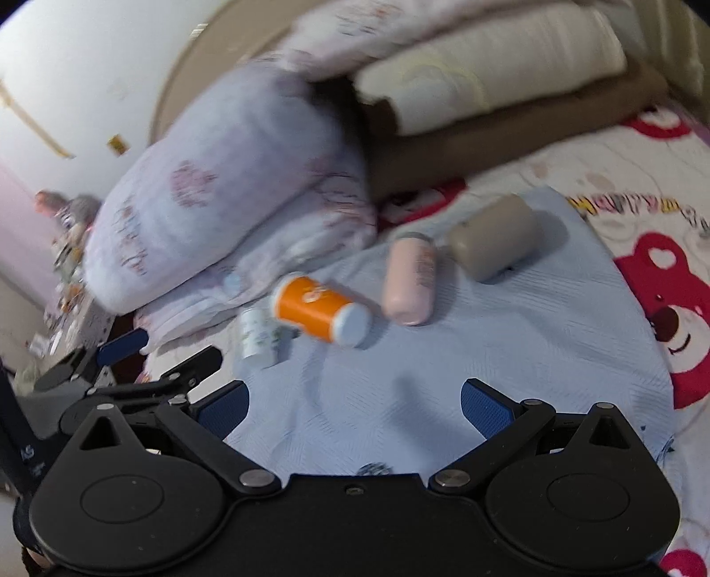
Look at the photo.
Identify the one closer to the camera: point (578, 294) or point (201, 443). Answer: Point (201, 443).
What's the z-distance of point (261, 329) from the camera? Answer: 50 centimeters.
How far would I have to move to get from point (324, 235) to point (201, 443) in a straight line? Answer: 46 centimeters.
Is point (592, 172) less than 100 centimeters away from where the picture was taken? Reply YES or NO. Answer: YES.
